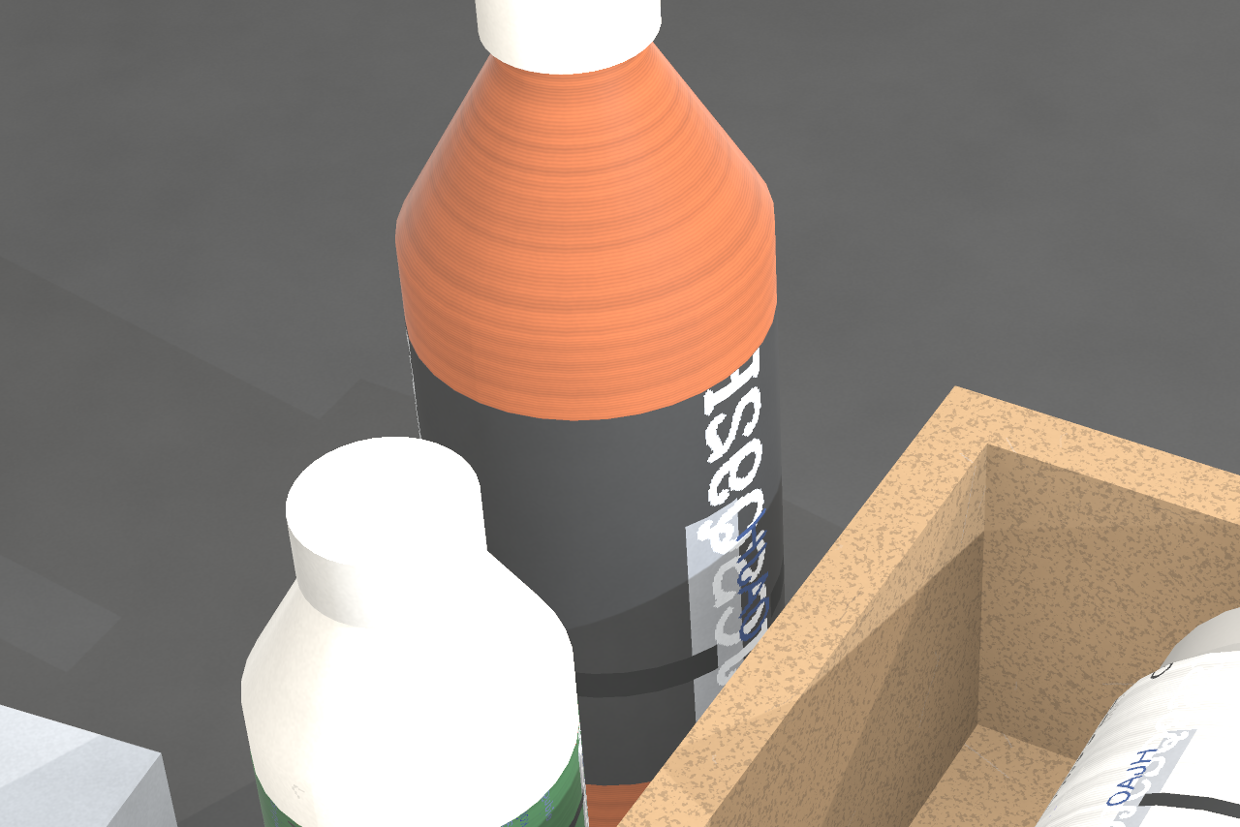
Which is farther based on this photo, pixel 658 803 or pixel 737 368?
pixel 737 368

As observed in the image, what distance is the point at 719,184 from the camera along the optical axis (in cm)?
49.3

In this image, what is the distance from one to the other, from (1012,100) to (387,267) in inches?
6.52

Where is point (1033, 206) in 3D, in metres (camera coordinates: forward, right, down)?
(0.712, 0.099, -0.050)

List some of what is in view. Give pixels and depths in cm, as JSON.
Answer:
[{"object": "bottle", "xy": [606, 363], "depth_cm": 48.8}]

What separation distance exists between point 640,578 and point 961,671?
0.074m

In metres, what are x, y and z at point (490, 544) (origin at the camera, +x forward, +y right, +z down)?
(0.523, -0.023, 0.023)

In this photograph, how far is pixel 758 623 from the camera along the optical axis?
54.6 centimetres

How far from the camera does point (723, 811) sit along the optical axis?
469mm

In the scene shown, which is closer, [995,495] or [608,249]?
[608,249]

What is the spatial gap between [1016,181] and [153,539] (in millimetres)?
230

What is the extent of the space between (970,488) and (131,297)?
0.830ft

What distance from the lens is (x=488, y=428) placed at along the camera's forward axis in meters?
0.504

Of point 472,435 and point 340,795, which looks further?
point 472,435

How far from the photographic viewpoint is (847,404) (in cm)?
65.9

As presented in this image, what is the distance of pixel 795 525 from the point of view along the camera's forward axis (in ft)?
2.065

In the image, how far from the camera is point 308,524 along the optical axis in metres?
0.451

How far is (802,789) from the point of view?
0.499 m
